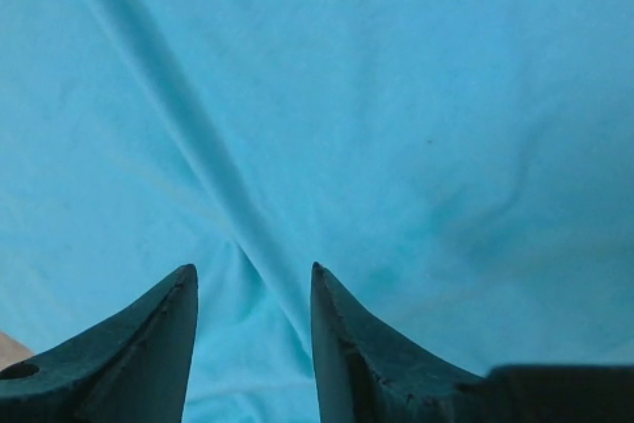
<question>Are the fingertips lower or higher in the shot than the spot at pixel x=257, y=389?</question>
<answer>higher</answer>
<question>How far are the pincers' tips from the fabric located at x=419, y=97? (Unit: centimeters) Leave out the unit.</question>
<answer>11.6</answer>
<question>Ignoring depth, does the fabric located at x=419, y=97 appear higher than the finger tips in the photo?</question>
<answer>yes</answer>
